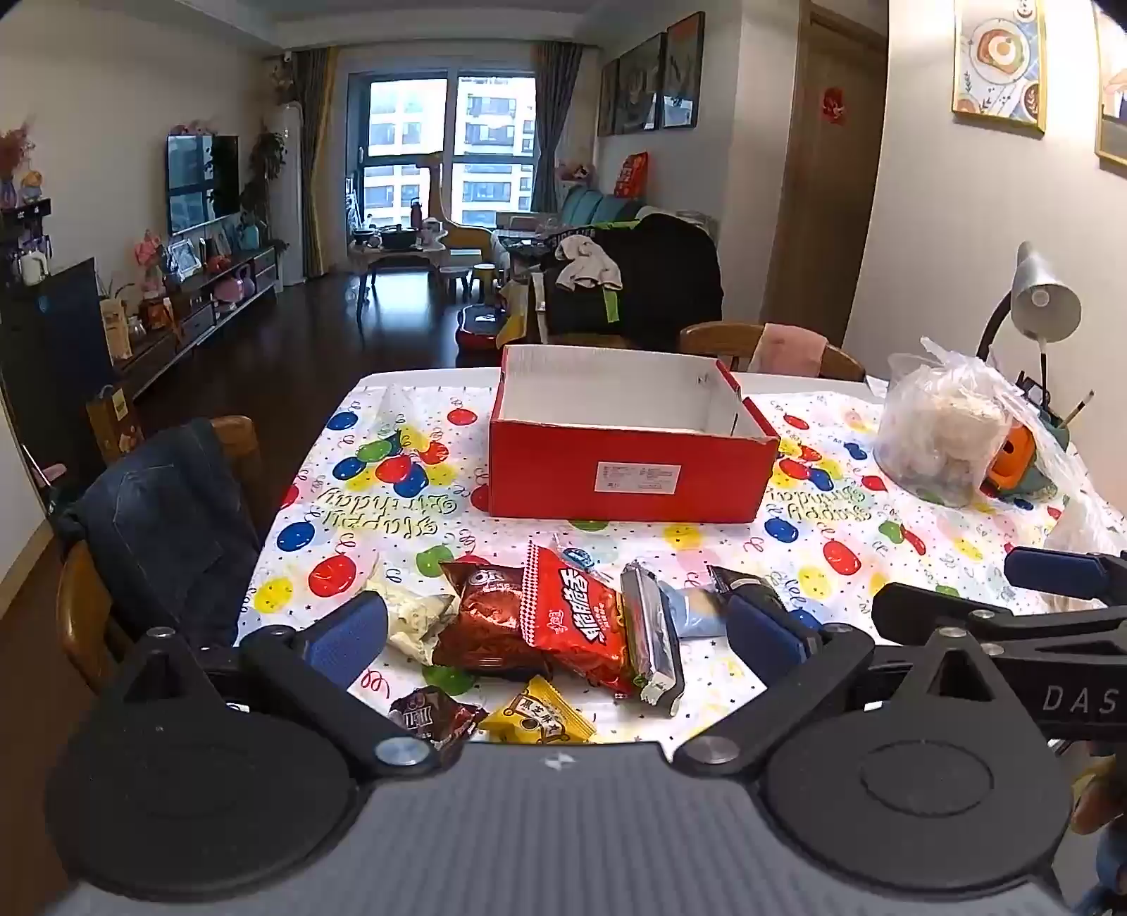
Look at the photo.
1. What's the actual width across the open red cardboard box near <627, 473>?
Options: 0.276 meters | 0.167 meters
0.276 meters
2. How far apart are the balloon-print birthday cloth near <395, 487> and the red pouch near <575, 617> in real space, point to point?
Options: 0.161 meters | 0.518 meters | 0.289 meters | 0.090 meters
0.289 meters
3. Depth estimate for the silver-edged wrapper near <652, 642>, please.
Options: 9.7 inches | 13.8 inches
13.8 inches
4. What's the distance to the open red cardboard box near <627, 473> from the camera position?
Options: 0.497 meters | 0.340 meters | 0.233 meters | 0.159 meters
0.497 meters
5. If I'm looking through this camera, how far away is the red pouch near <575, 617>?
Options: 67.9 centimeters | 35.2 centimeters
35.2 centimeters
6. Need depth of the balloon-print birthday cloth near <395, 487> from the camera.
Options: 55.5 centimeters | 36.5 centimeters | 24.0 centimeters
55.5 centimeters
